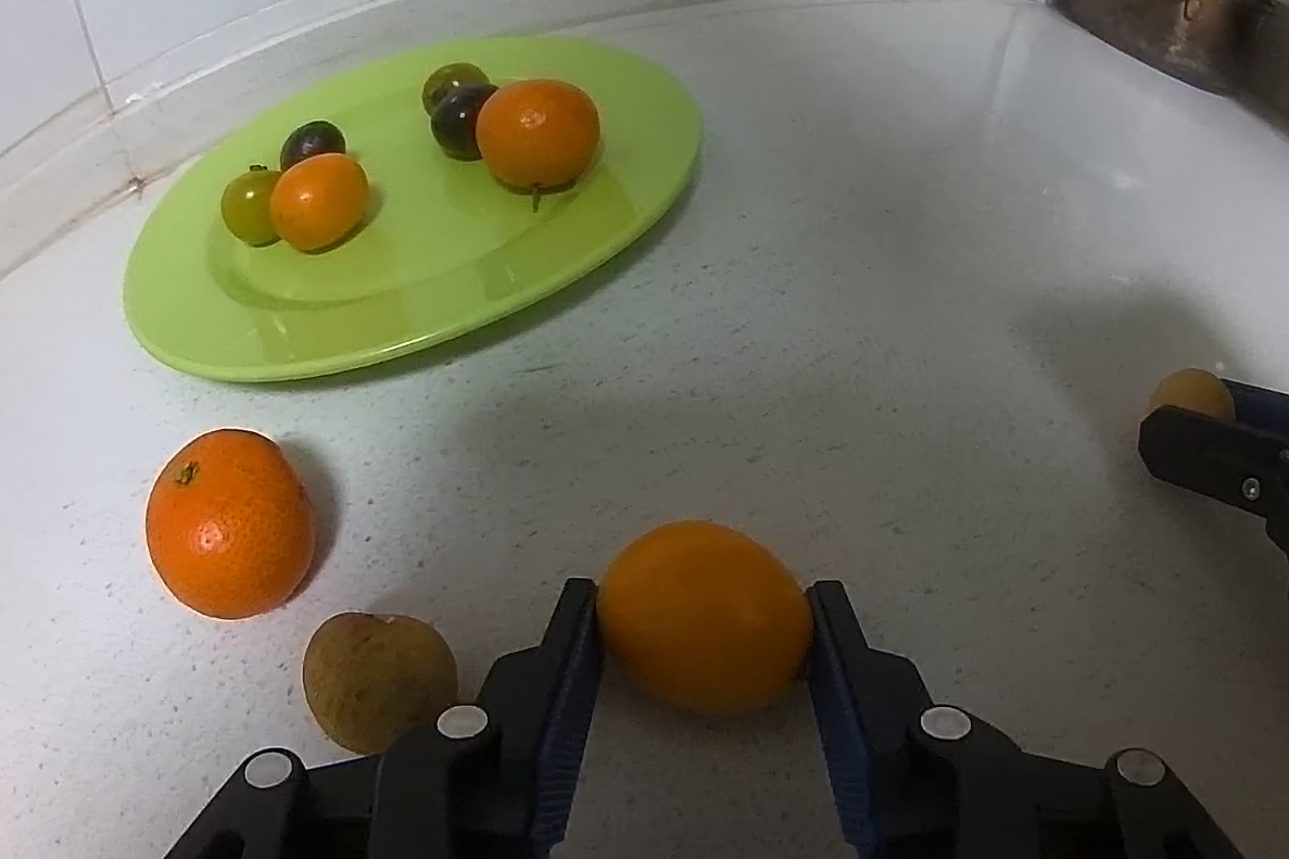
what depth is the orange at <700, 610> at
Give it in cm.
It's roughly 9.7 cm from the lens.
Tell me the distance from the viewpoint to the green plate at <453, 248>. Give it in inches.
About 7.5 in.
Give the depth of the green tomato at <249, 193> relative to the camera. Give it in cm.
It's roughly 17.9 cm from the lens.
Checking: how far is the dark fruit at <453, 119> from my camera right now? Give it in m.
Around 0.206 m.
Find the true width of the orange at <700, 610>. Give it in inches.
Something like 1.3 in.
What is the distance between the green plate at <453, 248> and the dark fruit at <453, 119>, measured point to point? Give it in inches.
Roughly 2.2 in in a straight line.
